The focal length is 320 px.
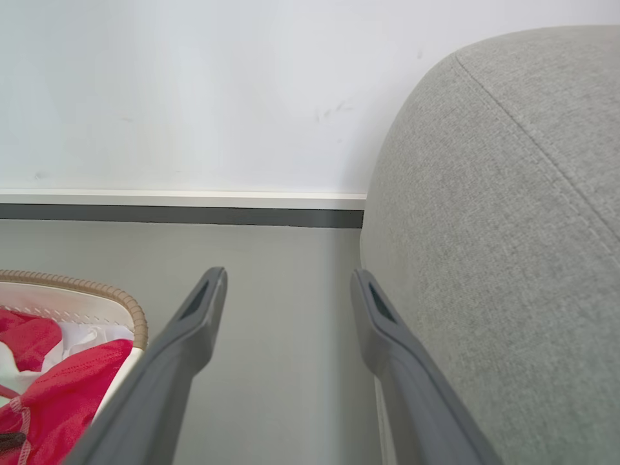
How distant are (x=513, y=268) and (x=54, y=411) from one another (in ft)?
1.165

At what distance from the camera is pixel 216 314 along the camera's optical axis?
0.089 meters

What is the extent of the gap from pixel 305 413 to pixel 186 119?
0.421 meters

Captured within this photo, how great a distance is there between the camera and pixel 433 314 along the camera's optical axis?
16.2 cm

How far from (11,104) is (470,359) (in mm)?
631

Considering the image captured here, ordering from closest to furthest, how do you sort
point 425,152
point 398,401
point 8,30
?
point 398,401, point 425,152, point 8,30

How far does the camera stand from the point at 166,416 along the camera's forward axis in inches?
2.40

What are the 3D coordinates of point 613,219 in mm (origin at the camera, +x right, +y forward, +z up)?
(105, 110, 4)

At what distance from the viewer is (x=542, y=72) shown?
0.184m

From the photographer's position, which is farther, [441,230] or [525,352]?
[441,230]

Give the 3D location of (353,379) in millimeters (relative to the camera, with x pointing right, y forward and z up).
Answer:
(53, 384, -184)

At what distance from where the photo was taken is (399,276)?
0.697 ft

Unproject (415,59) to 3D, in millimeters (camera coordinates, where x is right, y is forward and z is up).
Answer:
(125, 396, 208)

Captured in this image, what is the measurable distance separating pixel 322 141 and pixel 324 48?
4.66 inches

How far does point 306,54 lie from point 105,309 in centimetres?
36.7

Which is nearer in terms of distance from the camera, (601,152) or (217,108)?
(601,152)

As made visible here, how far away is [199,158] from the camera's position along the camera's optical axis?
49.1 centimetres

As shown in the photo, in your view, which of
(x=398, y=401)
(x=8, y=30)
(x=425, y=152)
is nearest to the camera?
(x=398, y=401)

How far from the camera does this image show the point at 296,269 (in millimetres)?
509

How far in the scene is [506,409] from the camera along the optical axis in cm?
10.7

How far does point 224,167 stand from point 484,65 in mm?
380

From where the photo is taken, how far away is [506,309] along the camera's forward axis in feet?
0.399

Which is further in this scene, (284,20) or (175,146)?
(175,146)
